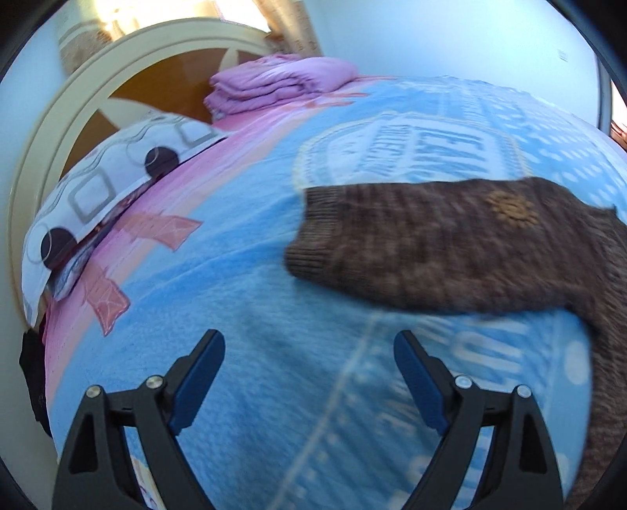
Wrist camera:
**If I'm looking through this camera, how far away is the folded pink quilt at (282,82), in mm?**
approximately 611 millimeters

**What's the camera depth reading for the patterned pillow at (110,184), in mm?**
approximately 320 millimeters

**If I'm looking through this camera, how far away is the ribbed cuff at (310,251), in mm?**
approximately 162 millimeters

**Looking at this photo, is the surface at (313,188) or the surface at (399,133) farther from where the picture was taken?**
the surface at (399,133)

**camera to the surface at (140,227) distance pls
Use mm.**
approximately 294 millimeters

**what is distance between the ribbed cuff at (310,251) and the patterned pillow at (110,184)
Use mm.**
approximately 430 millimeters

